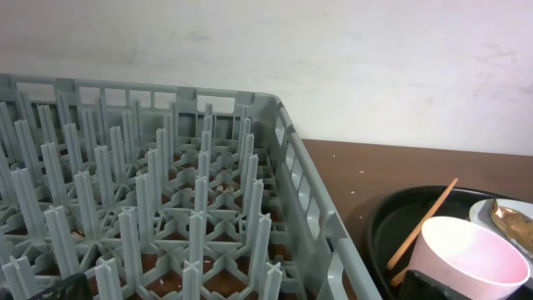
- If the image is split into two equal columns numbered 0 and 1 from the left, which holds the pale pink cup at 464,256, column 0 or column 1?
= column 1
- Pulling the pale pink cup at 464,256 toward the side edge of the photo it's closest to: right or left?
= right
